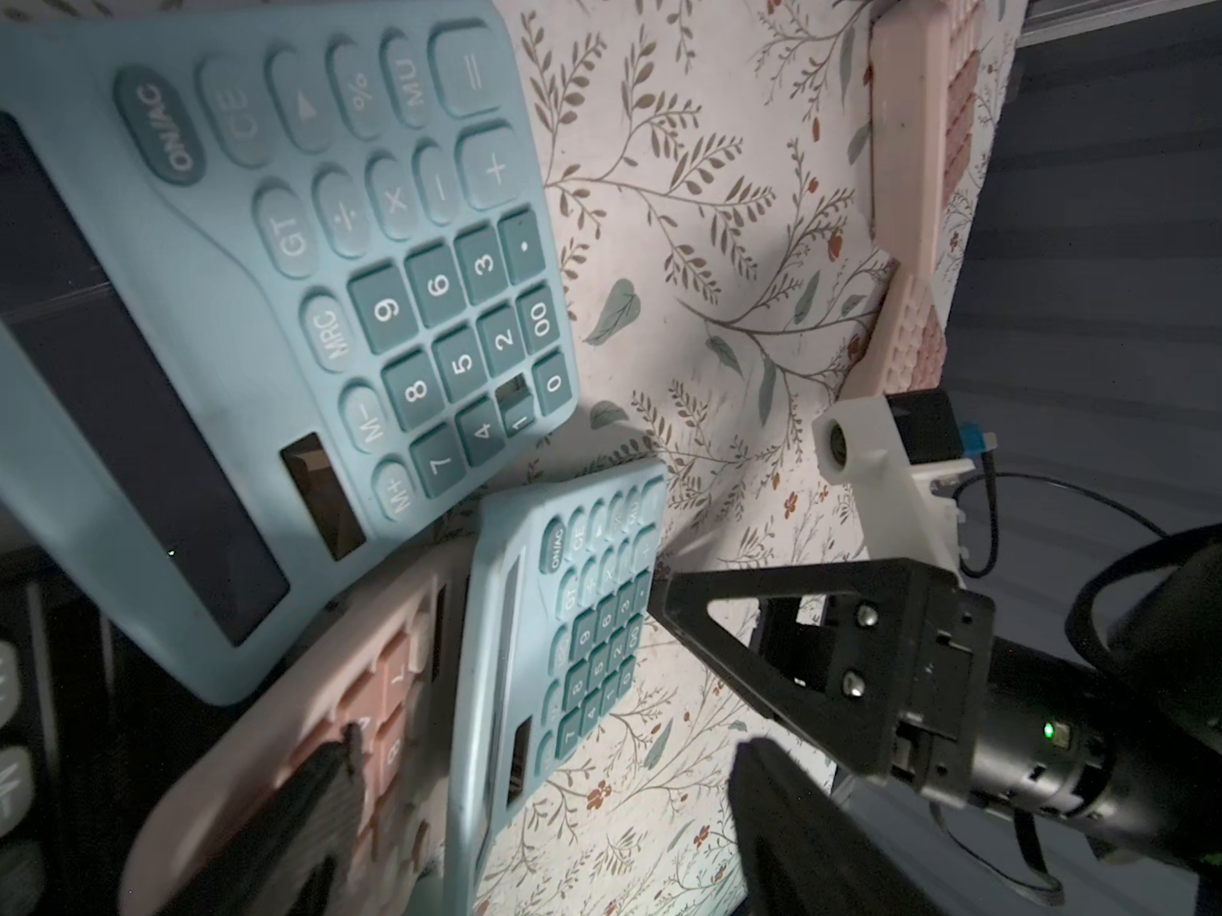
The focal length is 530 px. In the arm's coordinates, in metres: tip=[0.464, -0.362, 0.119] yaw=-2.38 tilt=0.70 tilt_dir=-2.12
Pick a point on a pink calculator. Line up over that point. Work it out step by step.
Pink calculator: at (376, 675)
Going straight down, the gripper lands at: (413, 635)
Offset right in the picture ≈ -0.014 m
Offset up in the picture ≈ 0.002 m
Picture right, in the arm's axes = (cos(yaw), sin(yaw)) = (cos(-2.38), sin(-2.38)) = (-0.724, -0.690)
Picture up, in the arm's axes = (-sin(yaw), cos(yaw)) = (0.690, -0.724)
Move = offset right · picture right + offset up · picture up = -0.014 · (-0.724, -0.690) + 0.002 · (0.690, -0.724) = (0.012, 0.008) m
New position = tip + move = (0.464, -0.362) + (0.012, 0.008) = (0.476, -0.354) m
Distance to move = √(0.012² + 0.008²) = 0.014 m
Lined up already (within 0.02 m)? 0.014 < 0.02, so yes
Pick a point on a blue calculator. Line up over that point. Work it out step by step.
Blue calculator: at (568, 542)
Going straight down, the gripper lands at: (413, 635)
Offset right in the picture ≈ 0.059 m
Offset up in the picture ≈ 0.003 m
Picture right, in the arm's axes = (cos(yaw), sin(yaw)) = (cos(-2.38), sin(-2.38)) = (-0.724, -0.690)
Picture up, in the arm's axes = (-sin(yaw), cos(yaw)) = (0.690, -0.724)
Move = offset right · picture right + offset up · picture up = 0.059 · (-0.724, -0.690) + 0.003 · (0.690, -0.724) = (-0.041, -0.043) m
New position = tip + move = (0.464, -0.362) + (-0.041, -0.043) = (0.423, -0.405) m
Distance to move = √((-0.041)² + (-0.043)²) = 0.059 m
Lined up already (within 0.02 m)? 0.059 ≥ 0.02, so no
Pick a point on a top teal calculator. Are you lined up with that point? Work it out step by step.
Top teal calculator: at (188, 245)
Going straight down, the gripper lands at: (413, 635)
Offset right in the picture ≈ -0.031 m
Offset up in the picture ≈ 0.085 m
Picture right, in the arm's axes = (cos(yaw), sin(yaw)) = (cos(-2.38), sin(-2.38)) = (-0.724, -0.690)
Picture up, in the arm's axes = (-sin(yaw), cos(yaw)) = (0.690, -0.724)
Move = offset right · picture right + offset up · picture up = -0.031 · (-0.724, -0.690) + 0.085 · (0.690, -0.724) = (0.081, -0.040) m
New position = tip + move = (0.464, -0.362) + (0.081, -0.040) = (0.545, -0.402) m
Distance to move = √(0.081² + (-0.040)²) = 0.090 m
Lined up (within 0.02 m)? 0.090 ≥ 0.02, so no
